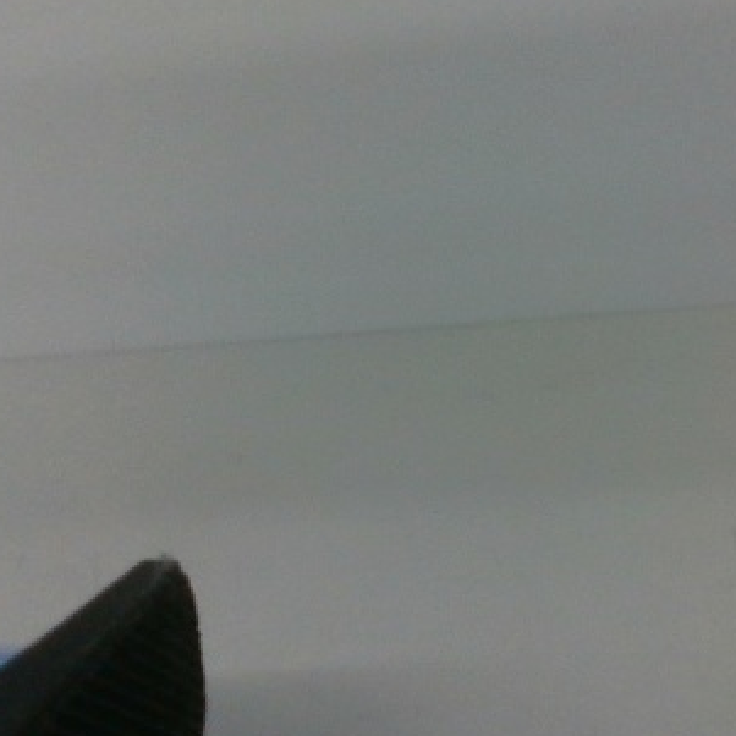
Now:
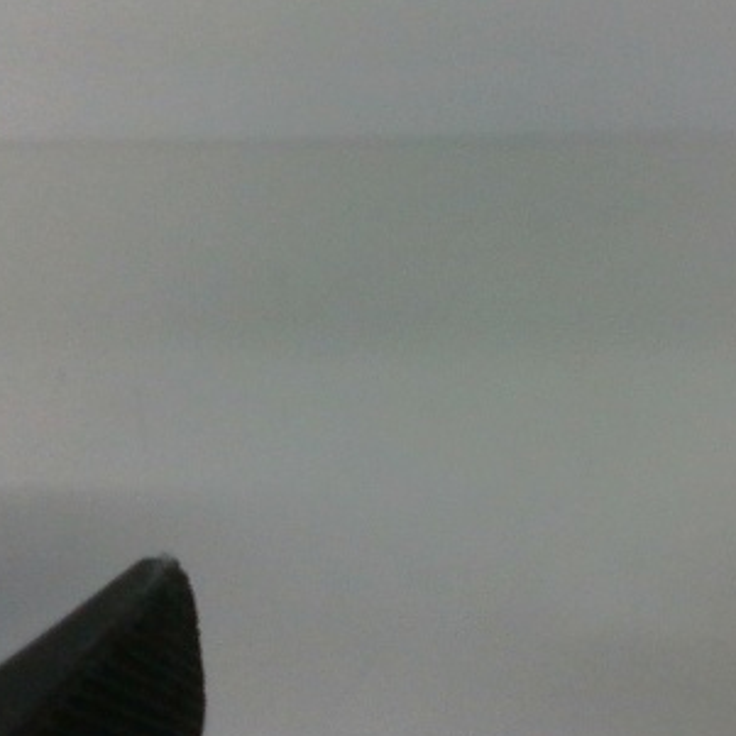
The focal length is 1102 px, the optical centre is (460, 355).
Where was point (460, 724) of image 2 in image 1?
out of view
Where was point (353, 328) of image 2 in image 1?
[302, 503]
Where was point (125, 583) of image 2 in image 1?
on the gripper
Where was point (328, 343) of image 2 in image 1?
[279, 518]
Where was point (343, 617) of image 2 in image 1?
out of view
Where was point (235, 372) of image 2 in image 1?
[191, 549]
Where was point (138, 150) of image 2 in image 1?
[101, 363]
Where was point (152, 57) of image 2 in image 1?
[115, 277]
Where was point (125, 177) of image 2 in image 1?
[89, 387]
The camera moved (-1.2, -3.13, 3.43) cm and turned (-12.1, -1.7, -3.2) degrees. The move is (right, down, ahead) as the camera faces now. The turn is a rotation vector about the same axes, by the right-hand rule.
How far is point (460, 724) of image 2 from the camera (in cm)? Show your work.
Same point in image 1: out of view, so can't triangulate
Depth ≈ 30.8 cm
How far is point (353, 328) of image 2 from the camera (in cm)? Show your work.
Same point in image 1: (302, 503)
Lens distortion: small
Corrected for the turn = (302, 503) rotated by (12.1, 1.7, 3.2) degrees = (335, 261)
Disparity in y = 261 − 328 = -67 px
Pixels from centre = 261 − 355 = -94 px
Depth = (focal length × move down − pixels from centre × move ahead) / disparity = (1102 × (-3.13) − (-94) × 3.43) / (-67) = (-3449.26 − (-322.42)) / (-67) = -3126.84 / (-67) = 46.7 cm
